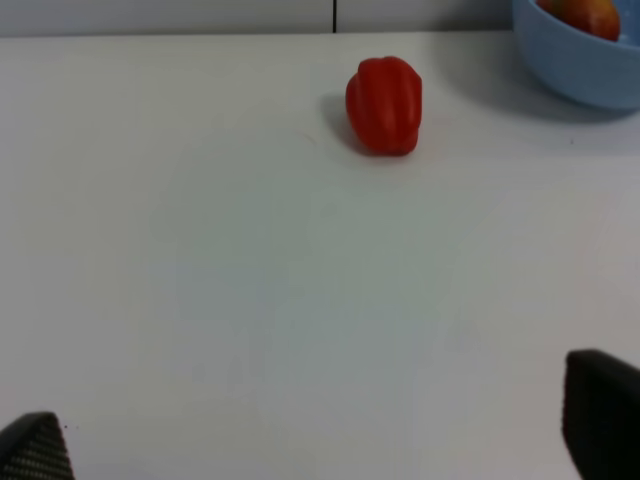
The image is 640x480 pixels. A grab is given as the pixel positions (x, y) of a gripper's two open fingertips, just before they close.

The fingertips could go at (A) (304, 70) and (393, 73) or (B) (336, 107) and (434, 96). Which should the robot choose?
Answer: B

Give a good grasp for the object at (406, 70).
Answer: [[339, 92], [427, 116]]

